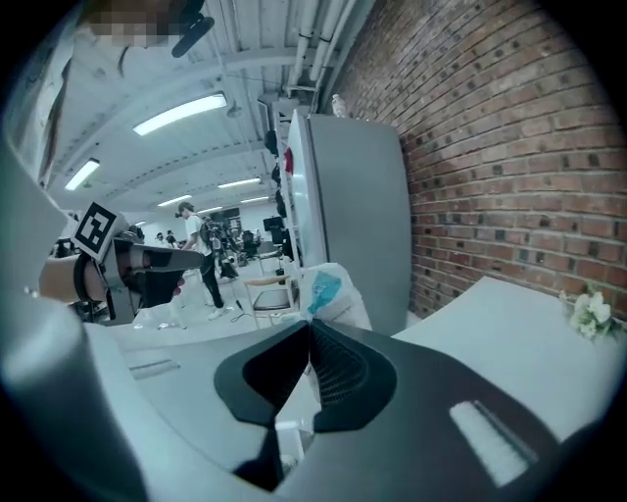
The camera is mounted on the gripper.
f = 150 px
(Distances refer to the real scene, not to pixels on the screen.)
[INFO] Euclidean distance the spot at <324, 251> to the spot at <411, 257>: 0.580 m.
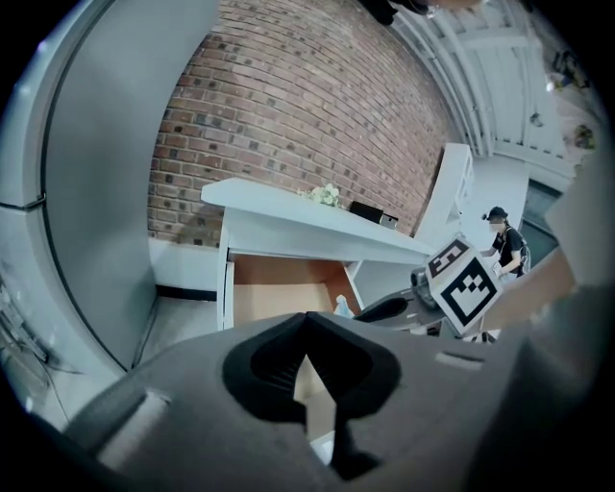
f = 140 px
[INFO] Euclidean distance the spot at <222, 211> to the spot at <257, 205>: 0.632 m.
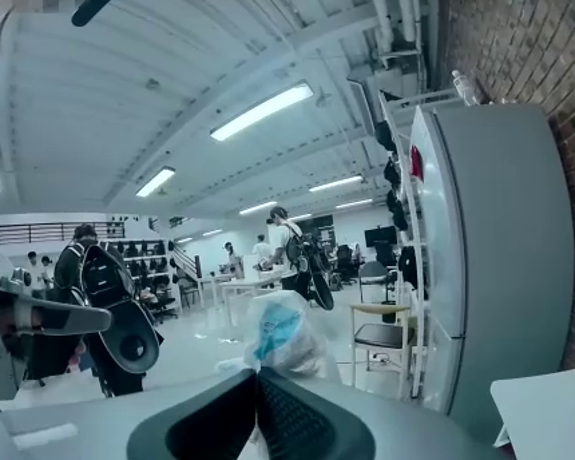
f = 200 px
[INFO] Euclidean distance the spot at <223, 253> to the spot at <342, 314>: 2.574 m.
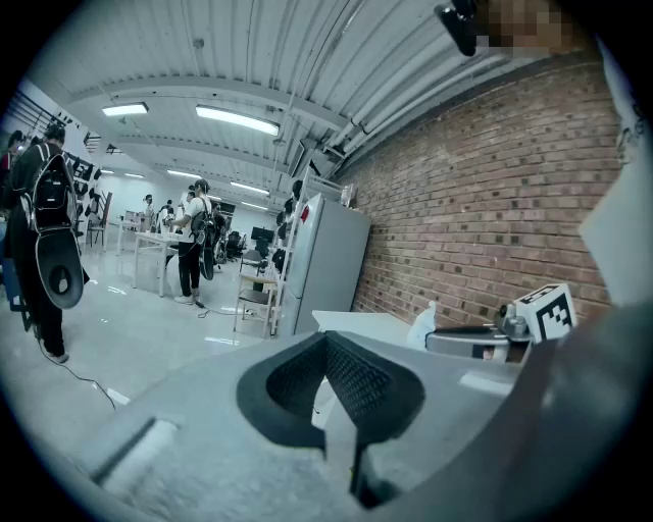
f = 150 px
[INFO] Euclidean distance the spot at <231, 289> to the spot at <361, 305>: 2.502 m.
